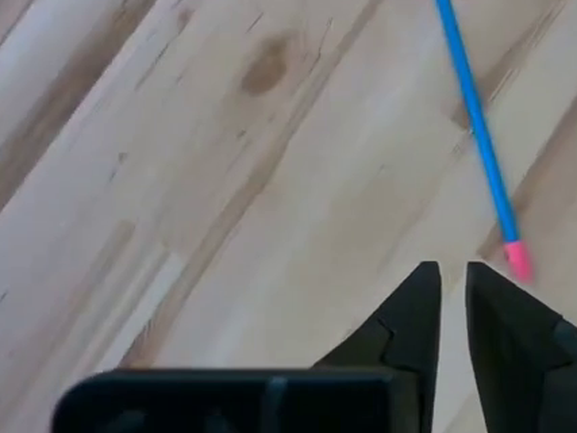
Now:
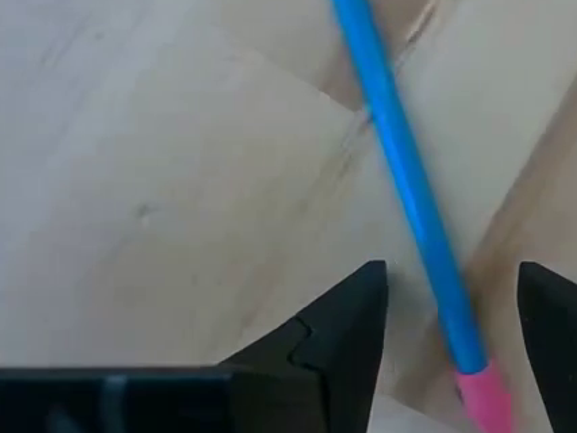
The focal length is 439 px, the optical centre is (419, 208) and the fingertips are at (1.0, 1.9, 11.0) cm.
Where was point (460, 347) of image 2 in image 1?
[507, 229]
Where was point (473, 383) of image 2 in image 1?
[513, 247]
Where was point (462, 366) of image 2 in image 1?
[508, 237]
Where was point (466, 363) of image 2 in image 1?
[510, 236]
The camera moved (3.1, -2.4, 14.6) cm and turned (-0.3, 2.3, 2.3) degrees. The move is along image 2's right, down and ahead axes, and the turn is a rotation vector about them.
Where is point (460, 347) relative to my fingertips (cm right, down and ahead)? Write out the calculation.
In image 1: (507, 229)
Lens distortion: small
Corrected for the turn = (507, 229) rotated by (0.3, -2.3, -2.3) degrees = (490, 223)
Disparity in y = 223 − 347 = -124 px
Pixels from centre = 223 − 208 = 15 px
Depth = (focal length × move down − pixels from centre × move ahead) ÷ disparity = (439 × (-2.4) − 15 × 14.6) ÷ (-124) = (-1053.6 − 219) ÷ (-124) = -1272.6 ÷ (-124) = 10.3 cm
Right of the camera = (x − centre x) × depth ÷ focal length = (460 − 419) × 10.3 ÷ 439 = 1.0 cm
Down from the camera = (y − centre y) × depth ÷ focal length = (347 − 208) × 10.3 ÷ 439 = 3.3 cm
From the fingertips = (right, down, depth) − fingertips = (1.0, 3.3, 10.3) − (1.0, 1.9, 11.0) = (0.0, 1.4, -0.7) cm
Is that point where the fingertips would close? yes
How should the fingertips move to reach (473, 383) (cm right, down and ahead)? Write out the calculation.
In image 1: (513, 247)
Lens distortion: small
Corrected for the turn = (513, 247) rotated by (0.3, -2.3, -2.3) degrees = (496, 241)
Disparity in y = 241 − 383 = -142 px
Pixels from centre = 241 − 208 = 33 px
Depth = (focal length × move down − pixels from centre × move ahead) ÷ disparity = (439 × (-2.4) − 33 × 14.6) ÷ (-142) = (-1053.6 − 481.8) ÷ (-142) = -1535.4 ÷ (-142) = 10.8 cm
Right of the camera = (x − centre x) × depth ÷ focal length = (473 − 419) × 10.8 ÷ 439 = 1.3 cm
Down from the camera = (y − centre y) × depth ÷ focal length = (383 − 208) × 10.8 ÷ 439 = 4.3 cm
From the fingertips = (right, down, depth) − fingertips = (1.3, 4.3, 10.8) − (1.0, 1.9, 11.0) = (0.3, 2.4, -0.2) cm
Is that point where the fingertips would close? no
